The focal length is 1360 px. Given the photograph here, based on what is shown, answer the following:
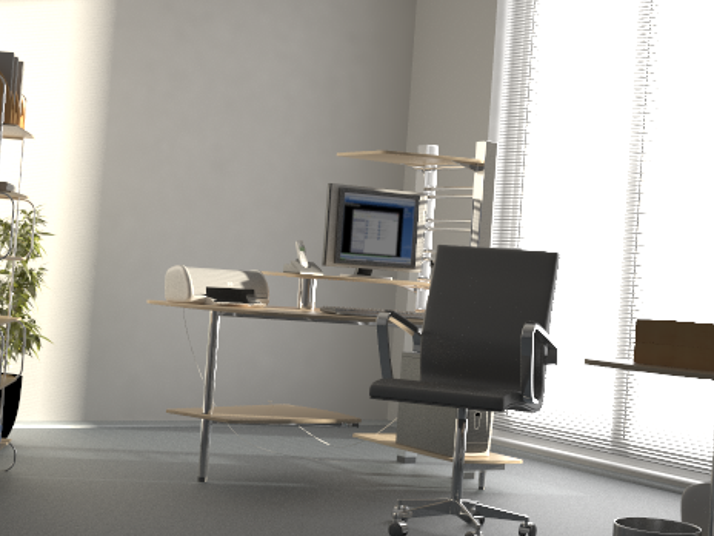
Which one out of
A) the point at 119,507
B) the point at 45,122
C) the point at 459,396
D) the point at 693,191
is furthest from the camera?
the point at 45,122

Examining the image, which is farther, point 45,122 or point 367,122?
point 367,122

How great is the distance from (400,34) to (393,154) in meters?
2.28

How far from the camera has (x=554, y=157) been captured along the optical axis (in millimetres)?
7329

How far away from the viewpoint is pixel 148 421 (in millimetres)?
7472

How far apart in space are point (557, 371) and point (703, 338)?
3.72 metres

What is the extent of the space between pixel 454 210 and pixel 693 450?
2.11 meters

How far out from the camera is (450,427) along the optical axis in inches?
237

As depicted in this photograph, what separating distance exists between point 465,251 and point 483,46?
9.11 ft

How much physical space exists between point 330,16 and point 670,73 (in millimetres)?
2187

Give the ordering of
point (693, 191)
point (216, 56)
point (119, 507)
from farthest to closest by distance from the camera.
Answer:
point (216, 56) → point (693, 191) → point (119, 507)

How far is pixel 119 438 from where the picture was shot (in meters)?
6.92

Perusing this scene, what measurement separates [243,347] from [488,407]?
3.36 m

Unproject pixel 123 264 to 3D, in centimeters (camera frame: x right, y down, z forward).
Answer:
(-125, -2, 737)

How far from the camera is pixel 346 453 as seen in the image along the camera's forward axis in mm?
6914

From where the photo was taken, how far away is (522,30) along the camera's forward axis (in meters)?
7.70

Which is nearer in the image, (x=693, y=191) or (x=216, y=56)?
(x=693, y=191)

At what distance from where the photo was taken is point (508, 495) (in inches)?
233

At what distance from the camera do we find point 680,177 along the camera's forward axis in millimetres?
6672

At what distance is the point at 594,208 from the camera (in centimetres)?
700

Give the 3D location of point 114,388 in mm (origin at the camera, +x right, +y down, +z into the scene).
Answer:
(-1293, 643, 7368)

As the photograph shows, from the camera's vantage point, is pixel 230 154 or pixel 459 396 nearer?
pixel 459 396

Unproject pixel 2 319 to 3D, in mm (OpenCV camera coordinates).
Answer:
(-1394, 201, 5429)
